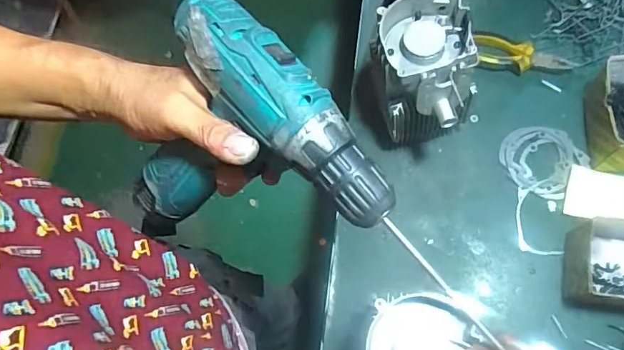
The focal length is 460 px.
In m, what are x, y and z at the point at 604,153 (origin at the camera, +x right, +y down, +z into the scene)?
(0.420, -0.032, 0.614)

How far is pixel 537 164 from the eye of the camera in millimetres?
681

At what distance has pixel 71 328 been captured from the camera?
0.803 feet

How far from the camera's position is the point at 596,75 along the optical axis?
70.2cm

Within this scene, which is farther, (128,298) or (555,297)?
(555,297)

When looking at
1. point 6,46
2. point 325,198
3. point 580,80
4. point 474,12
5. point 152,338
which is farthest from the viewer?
point 325,198

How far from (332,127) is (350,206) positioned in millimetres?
51

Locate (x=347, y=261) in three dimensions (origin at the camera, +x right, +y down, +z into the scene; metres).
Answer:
(0.056, 0.133, 0.702)

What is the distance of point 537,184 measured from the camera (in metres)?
0.667

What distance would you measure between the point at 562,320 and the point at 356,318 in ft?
0.978

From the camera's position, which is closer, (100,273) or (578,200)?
(100,273)

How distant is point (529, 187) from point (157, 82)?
1.807ft

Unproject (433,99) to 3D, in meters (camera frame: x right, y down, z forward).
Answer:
(0.151, -0.093, 0.563)

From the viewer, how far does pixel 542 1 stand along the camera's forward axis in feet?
2.535

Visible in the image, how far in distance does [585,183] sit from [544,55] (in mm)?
226

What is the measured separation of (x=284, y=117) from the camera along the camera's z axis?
0.959ft

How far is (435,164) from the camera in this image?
0.713 meters

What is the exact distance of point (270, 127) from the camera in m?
0.300

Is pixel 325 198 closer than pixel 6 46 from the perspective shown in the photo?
No

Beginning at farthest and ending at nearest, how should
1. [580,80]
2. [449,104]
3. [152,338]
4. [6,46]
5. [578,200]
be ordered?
[580,80] → [578,200] → [449,104] → [6,46] → [152,338]

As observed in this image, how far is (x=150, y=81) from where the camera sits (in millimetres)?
343

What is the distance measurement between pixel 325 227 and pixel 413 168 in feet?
2.658

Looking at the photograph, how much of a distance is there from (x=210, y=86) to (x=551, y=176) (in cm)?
55.5
